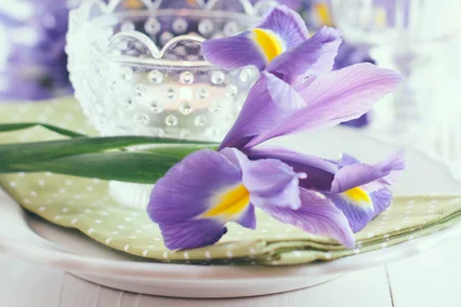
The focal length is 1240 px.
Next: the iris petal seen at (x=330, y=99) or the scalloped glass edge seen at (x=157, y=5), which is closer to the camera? Closer: the iris petal
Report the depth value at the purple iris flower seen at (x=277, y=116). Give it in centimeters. 51.5 cm from the camera.
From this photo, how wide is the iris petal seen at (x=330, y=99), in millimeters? Best guess: 21 mm.
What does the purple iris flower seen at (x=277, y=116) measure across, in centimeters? Just about 10.0 cm.
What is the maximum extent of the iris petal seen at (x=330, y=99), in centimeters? Somewhere around 7.6 cm.
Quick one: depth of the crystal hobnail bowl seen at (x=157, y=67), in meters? Close to 0.583 m.
